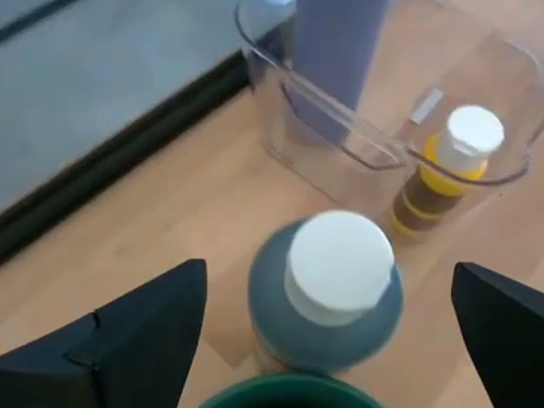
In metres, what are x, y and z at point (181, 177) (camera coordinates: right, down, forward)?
(-0.063, -0.019, 0.304)

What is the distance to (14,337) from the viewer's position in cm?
25.6

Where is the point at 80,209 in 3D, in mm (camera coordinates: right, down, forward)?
(-127, 4, 292)

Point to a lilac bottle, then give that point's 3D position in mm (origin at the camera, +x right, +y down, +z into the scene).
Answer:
(345, 38), at (39, -88, 229)

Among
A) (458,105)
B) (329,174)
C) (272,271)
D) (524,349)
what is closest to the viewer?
(524,349)

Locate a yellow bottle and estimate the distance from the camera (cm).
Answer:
(454, 159), 21.0 cm

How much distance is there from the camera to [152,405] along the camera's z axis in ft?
0.254

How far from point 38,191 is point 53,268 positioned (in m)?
0.049

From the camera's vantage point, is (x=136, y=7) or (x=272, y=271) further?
(x=136, y=7)

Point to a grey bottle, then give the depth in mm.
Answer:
[323, 292], 108 mm

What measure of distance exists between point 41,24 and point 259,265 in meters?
1.706

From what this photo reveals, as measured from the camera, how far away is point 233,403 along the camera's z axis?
0.137 metres

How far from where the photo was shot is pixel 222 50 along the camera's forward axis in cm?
149.6

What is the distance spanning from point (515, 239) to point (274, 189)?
169 mm

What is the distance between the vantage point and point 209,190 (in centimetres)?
30.1

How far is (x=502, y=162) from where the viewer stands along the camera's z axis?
1.040 ft

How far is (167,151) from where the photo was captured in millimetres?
313

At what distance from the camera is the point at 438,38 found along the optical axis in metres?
0.372

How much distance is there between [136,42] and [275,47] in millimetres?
1389

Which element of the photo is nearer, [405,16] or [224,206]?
[224,206]
